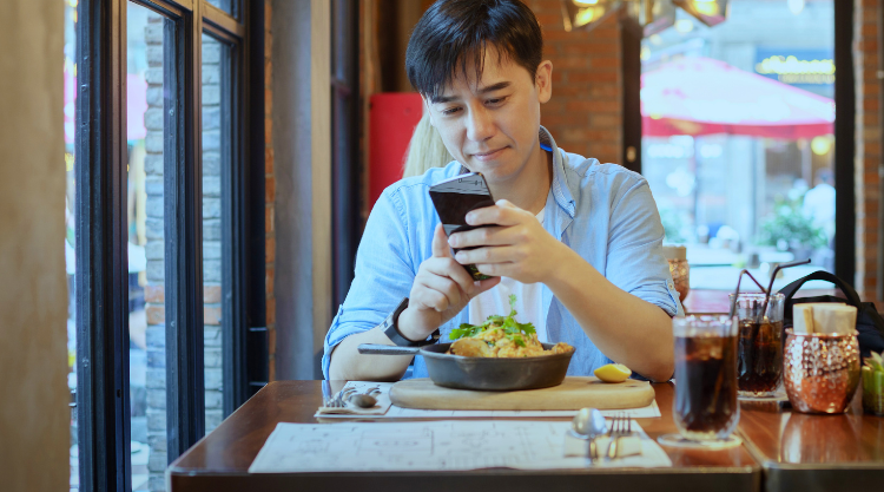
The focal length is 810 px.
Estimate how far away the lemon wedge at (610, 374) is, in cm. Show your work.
Opposite edges: (593, 373), (631, 373)
Physical size across the view ≈ 5.4 cm
Apparent size = 631 - 593 = 38 px
Distance = focal length * physical size / apparent size = 810 * 5.4 / 38 = 115.1 cm
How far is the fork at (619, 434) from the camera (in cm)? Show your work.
Opposite edges: (620, 416), (618, 457)
Physical size across the view ≈ 4.8 cm
Apparent size = sqrt((620 - 618)^2 + (457 - 416)^2) = 41 px
Distance = focal length * physical size / apparent size = 810 * 4.8 / 41 = 94.8 cm
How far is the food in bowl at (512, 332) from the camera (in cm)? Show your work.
Opposite edges: (449, 348), (573, 348)
Physical size across the view ≈ 17.1 cm
Apparent size = 573 - 449 = 124 px
Distance = focal length * physical size / apparent size = 810 * 17.1 / 124 = 111.7 cm
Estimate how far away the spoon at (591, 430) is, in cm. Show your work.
Opposite edges: (592, 407), (592, 459)
Physical size across the view ≈ 5.9 cm
Apparent size = 459 - 407 = 52 px
Distance = focal length * physical size / apparent size = 810 * 5.9 / 52 = 91.9 cm
